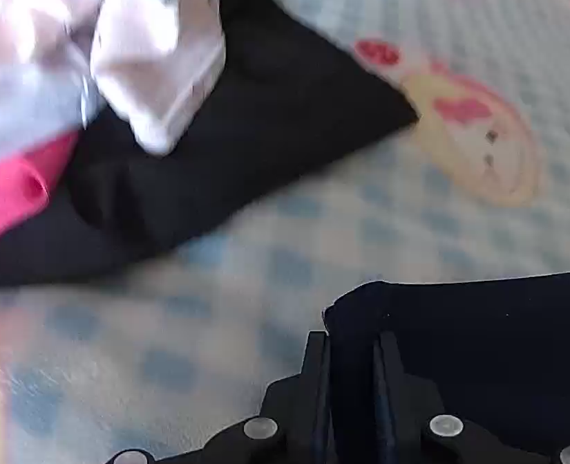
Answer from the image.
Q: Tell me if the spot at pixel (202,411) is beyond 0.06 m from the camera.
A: yes
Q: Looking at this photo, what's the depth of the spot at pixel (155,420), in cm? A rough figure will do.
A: 12 cm
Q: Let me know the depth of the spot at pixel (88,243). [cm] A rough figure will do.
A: 15 cm
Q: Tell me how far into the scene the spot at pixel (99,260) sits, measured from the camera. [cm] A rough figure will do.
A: 14 cm
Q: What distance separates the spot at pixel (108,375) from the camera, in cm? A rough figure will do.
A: 12 cm
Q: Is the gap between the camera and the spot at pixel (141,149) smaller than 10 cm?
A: no
